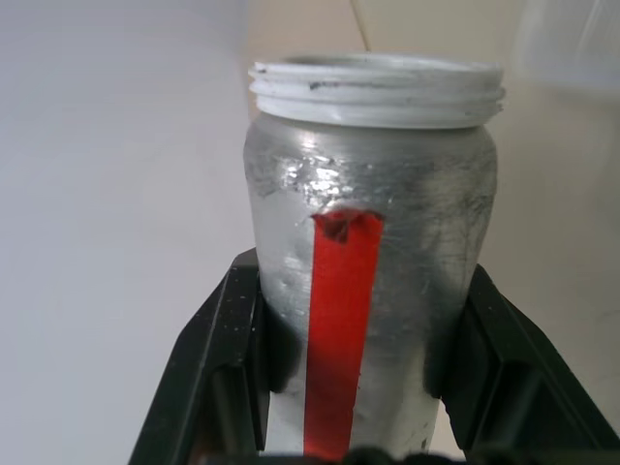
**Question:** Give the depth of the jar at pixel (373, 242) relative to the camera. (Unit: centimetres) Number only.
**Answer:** 5.7

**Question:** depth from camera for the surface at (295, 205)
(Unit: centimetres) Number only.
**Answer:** 5.8

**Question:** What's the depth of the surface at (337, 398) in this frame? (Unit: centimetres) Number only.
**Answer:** 6.8

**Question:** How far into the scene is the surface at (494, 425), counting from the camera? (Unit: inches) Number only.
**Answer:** 2.6

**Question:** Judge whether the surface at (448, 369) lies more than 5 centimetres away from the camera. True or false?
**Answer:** true

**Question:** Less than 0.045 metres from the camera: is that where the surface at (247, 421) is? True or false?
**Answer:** false

